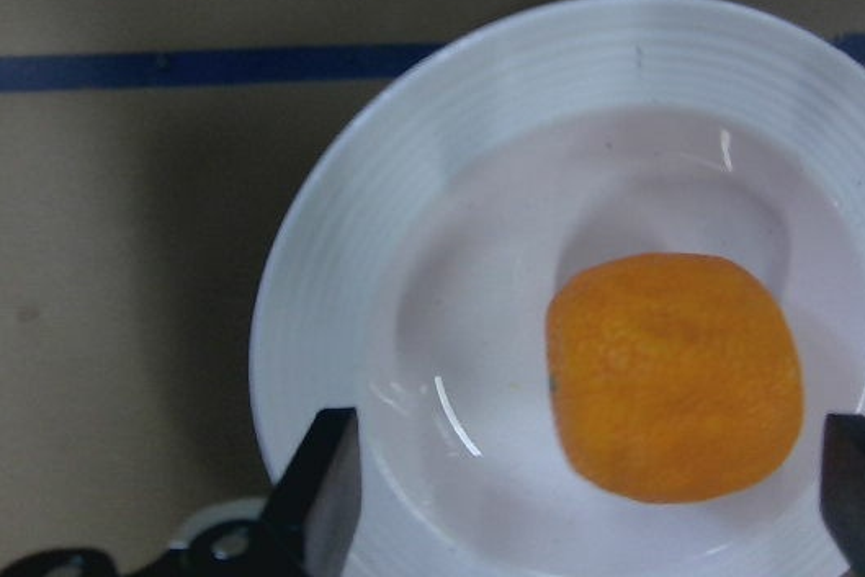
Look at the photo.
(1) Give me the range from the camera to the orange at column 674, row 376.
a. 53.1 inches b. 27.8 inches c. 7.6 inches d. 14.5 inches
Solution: c
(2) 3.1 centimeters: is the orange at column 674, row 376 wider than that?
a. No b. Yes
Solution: b
